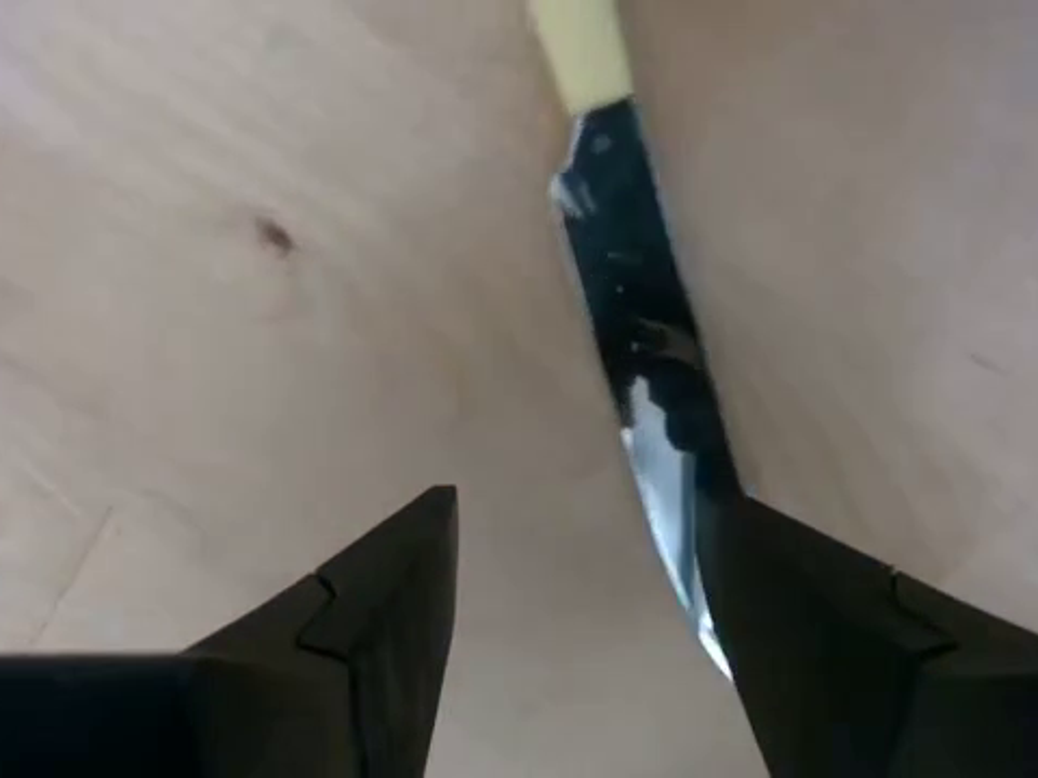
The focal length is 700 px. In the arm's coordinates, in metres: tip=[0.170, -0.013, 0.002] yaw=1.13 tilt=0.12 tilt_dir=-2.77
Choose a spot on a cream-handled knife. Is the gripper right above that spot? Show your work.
Cream-handled knife: at (645, 368)
Where the gripper would land: (574, 486)
Gap right in the image ≈ 0.011 m
Gap up in the image ≈ 0.021 m
Image right, in the arm's axes = (cos(yaw), sin(yaw)) = (cos(1.13), sin(1.13)) = (0.427, 0.904)
Image up, in the arm's axes = (-sin(yaw), cos(yaw)) = (-0.904, 0.427)
Move = gap right × image right + gap up × image up = 0.011 × (0.427, 0.904) + 0.021 × (-0.904, 0.427) = (-0.014, 0.019) m
Target = tip + move = (0.170, -0.013) + (-0.014, 0.019) = (0.156, 0.006) m
Distance to move = √((-0.014)² + 0.019²) = 0.024 m
Lined up (within 0.02 m)? 0.024 ≥ 0.02, so no
